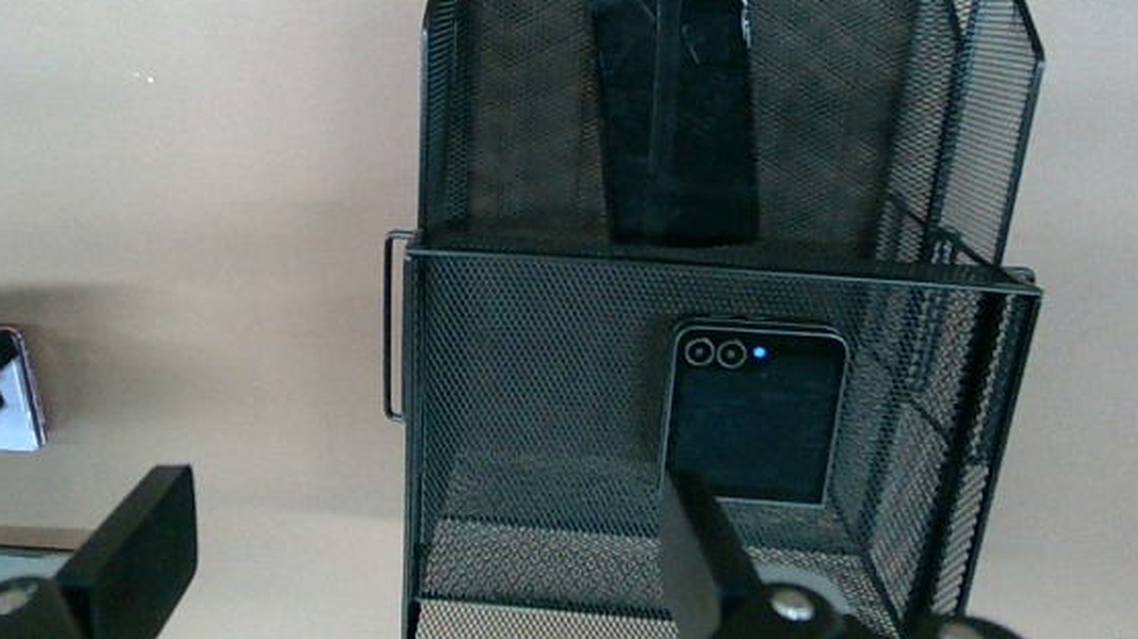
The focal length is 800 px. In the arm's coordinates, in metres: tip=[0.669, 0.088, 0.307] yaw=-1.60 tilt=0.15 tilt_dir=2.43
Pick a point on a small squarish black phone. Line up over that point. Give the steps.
Small squarish black phone: at (754, 414)
Going straight down, the gripper lands at: (492, 263)
Gap right in the picture ≈ 0.110 m
Gap up in the picture ≈ -0.070 m
Picture right, in the arm's axes = (cos(yaw), sin(yaw)) = (cos(-1.60), sin(-1.60)) = (-0.029, -1.000)
Picture up, in the arm's axes = (-sin(yaw), cos(yaw)) = (1.000, -0.029)
Move = gap right × picture right + gap up × picture up = 0.110 × (-0.029, -1.000) + (-0.070) × (1.000, -0.029) = (-0.073, -0.108) m
New position = tip + move = (0.669, 0.088) + (-0.073, -0.108) = (0.596, -0.020) m
Distance to move = √((-0.073)² + (-0.108)²) = 0.130 m
Lined up to begin with (within 0.02 m)? 0.130 ≥ 0.02, so no
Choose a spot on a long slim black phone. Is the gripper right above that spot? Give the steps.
Long slim black phone: at (672, 76)
Going straight down, the gripper lands at: (492, 263)
Gap right in the picture ≈ 0.077 m
Gap up in the picture ≈ 0.068 m
Picture right, in the arm's axes = (cos(yaw), sin(yaw)) = (cos(-1.60), sin(-1.60)) = (-0.029, -1.000)
Picture up, in the arm's axes = (-sin(yaw), cos(yaw)) = (1.000, -0.029)
Move = gap right × picture right + gap up × picture up = 0.077 × (-0.029, -1.000) + 0.068 × (1.000, -0.029) = (0.066, -0.079) m
New position = tip + move = (0.669, 0.088) + (0.066, -0.079) = (0.735, 0.009) m
Distance to move = √(0.066² + (-0.079)²) = 0.103 m
Lined up (within 0.02 m)? 0.103 ≥ 0.02, so no
